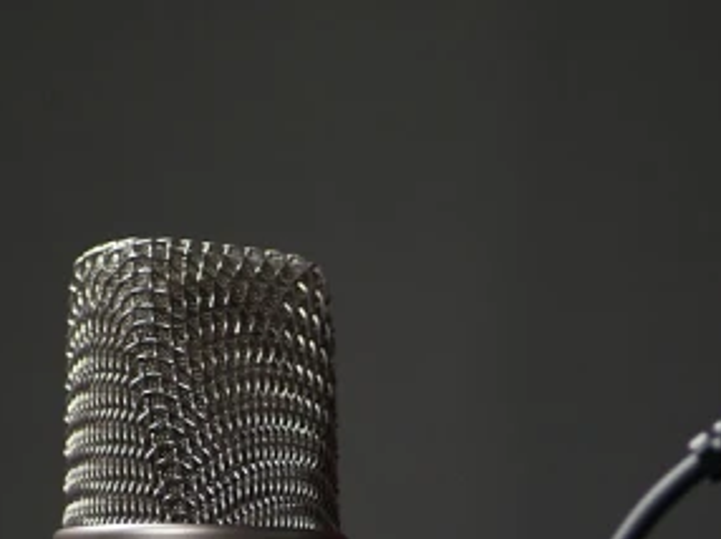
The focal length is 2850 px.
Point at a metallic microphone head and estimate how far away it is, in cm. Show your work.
Position in the image: (200, 389)
Opposite edges: (142, 240), (253, 527)
Span in pixels = √((253 − 142)² + (527 − 240)²) = 308 px
Real span ≈ 5.6 cm
Depth = focal length × real span / span in pixels = 2850 × 5.6 / 308 = 51.8 cm
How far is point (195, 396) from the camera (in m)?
0.511
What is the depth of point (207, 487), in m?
0.509
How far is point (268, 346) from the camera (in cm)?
52.2
